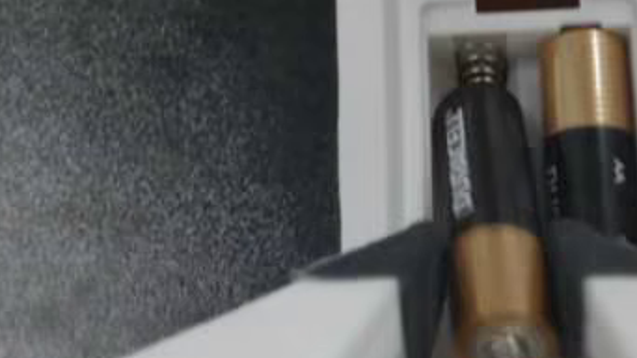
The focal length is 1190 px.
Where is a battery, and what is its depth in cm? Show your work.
Location: (591, 133)
Endpoints: (544, 142), (635, 135)
Span in pixels = √((635 - 544)² + (142 - 135)²) = 91 px
Real span ≈ 1.3 cm
Distance from the camera = focal length · real span / span in pixels = 1190 · 1.3 / 91 = 17.0 cm
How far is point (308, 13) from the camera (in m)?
0.20
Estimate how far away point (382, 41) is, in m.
0.20
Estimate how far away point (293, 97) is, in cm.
20.0
